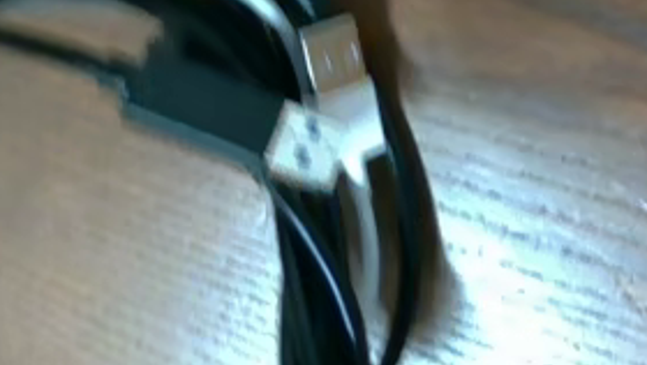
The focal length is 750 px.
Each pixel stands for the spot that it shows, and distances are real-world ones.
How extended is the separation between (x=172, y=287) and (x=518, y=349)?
8.4cm

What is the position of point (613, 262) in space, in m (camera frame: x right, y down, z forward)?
(0.052, 0.015, 0.141)

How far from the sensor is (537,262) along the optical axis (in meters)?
0.147

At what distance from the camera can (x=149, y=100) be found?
130mm

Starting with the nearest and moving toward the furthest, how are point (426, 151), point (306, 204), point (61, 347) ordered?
point (306, 204) < point (426, 151) < point (61, 347)

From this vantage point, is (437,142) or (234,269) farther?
(234,269)

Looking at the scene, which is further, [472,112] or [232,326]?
[232,326]

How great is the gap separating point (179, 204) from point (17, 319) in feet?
0.247

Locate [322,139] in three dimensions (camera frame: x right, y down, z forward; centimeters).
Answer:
(0.0, -0.7, 12.8)

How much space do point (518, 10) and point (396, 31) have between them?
2.3 cm

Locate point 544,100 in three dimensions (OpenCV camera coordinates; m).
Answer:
(0.039, -0.015, 0.139)

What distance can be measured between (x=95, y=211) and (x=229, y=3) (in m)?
0.075

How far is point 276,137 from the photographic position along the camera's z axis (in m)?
0.126

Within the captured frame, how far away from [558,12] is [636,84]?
1.8 cm

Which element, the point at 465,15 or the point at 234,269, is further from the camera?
the point at 234,269

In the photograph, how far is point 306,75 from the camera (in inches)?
5.42

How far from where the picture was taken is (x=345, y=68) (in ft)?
0.456

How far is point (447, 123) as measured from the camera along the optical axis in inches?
5.81

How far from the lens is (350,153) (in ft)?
0.474

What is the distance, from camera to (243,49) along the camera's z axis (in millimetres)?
143

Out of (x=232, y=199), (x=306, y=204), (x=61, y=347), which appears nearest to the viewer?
(x=306, y=204)

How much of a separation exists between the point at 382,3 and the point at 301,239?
0.050 meters

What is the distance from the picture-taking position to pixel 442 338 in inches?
6.24
